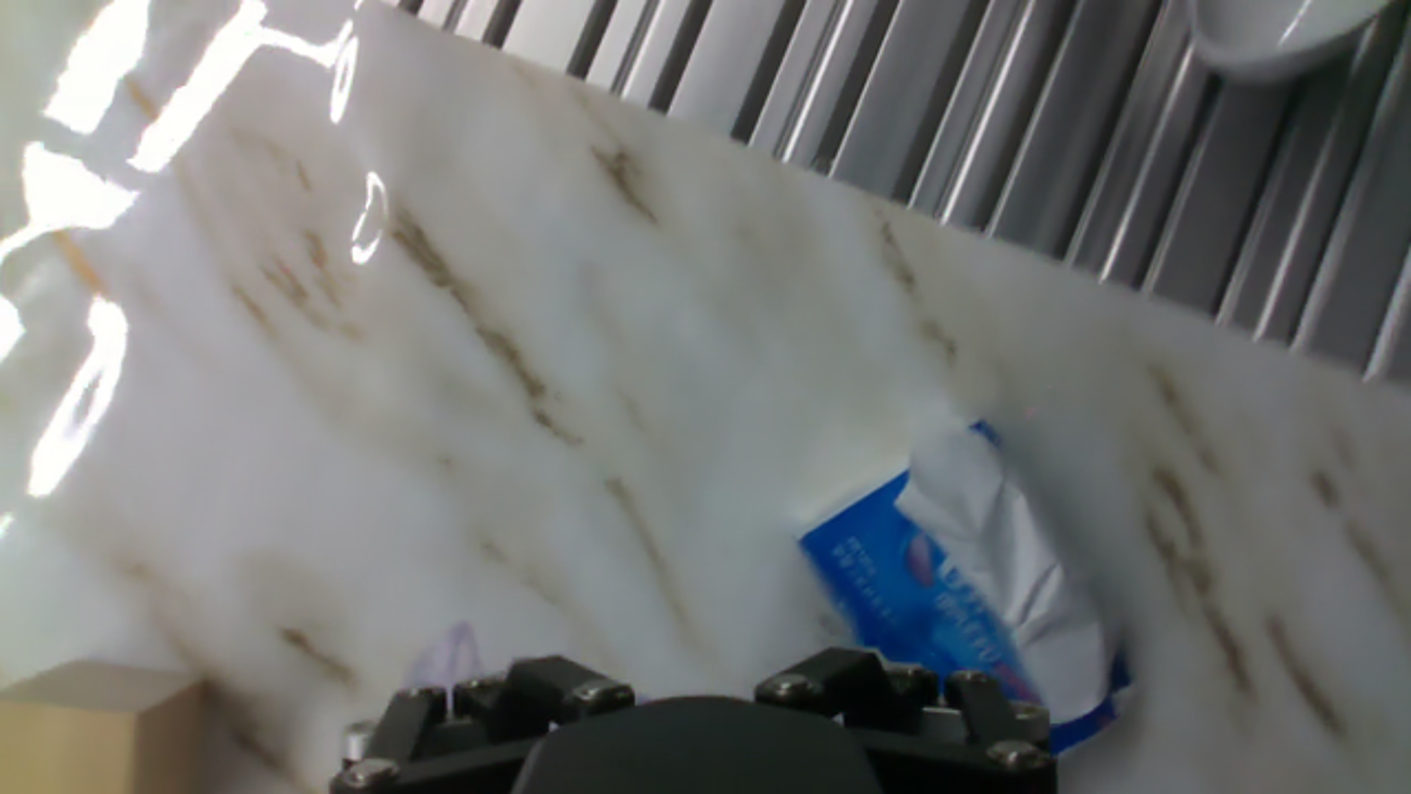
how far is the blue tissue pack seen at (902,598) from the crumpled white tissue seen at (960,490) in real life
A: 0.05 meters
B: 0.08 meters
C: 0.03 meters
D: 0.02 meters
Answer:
A: 0.05 meters
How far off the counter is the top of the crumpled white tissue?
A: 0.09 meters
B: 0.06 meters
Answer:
B: 0.06 meters
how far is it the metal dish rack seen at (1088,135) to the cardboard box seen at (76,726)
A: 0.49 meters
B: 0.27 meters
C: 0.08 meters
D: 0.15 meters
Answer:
A: 0.49 meters
